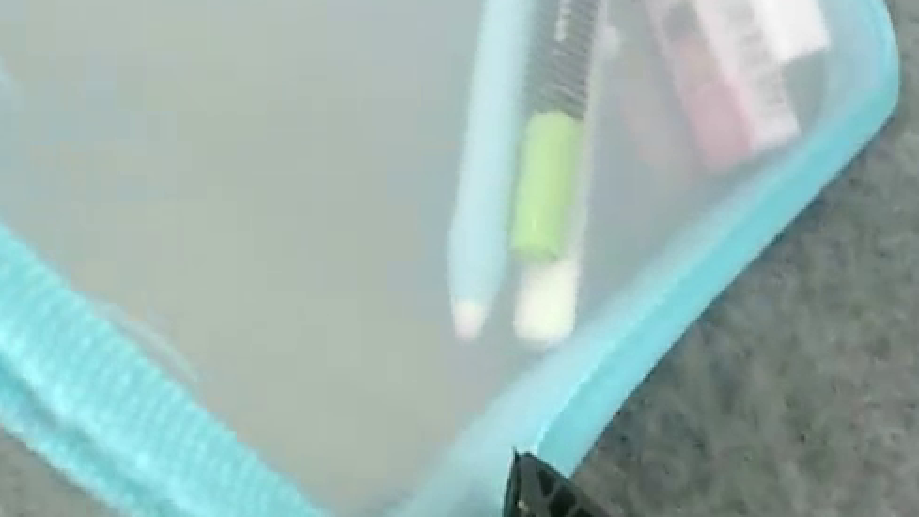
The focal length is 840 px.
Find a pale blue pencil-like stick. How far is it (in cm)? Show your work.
Position in the image: (497, 109)
Opposite edges: (465, 130), (519, 136)
Apparent span = √((519 - 465)² + (136 - 130)²) = 54 px
Physical span ≈ 1.2 cm
Distance from the camera = focal length × physical span / apparent span = 840 × 1.2 / 54 = 18.7 cm
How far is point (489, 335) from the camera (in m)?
0.191
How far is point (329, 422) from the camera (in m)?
0.182
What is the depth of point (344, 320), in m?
0.183
